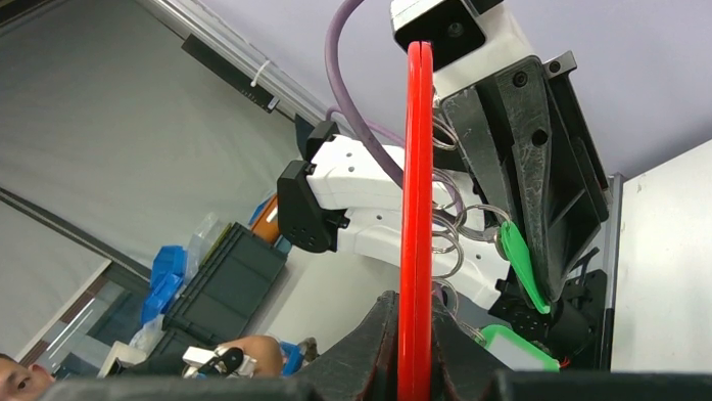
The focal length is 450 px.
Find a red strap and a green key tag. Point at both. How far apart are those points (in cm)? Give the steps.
Red strap: pixel (414, 307), depth ≈ 8.6 cm
Green key tag: pixel (513, 244), depth ≈ 21.0 cm
Offset in the image plane ≈ 4.7 cm
Depth offset = 21.0 - 8.6 = 12.4 cm
Distance = √(offset in the image plane² + depth offset²) = √(4.7² + 12.4²) = 13.3 cm
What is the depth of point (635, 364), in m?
0.482
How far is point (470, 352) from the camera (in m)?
0.088
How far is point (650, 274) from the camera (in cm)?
54.0
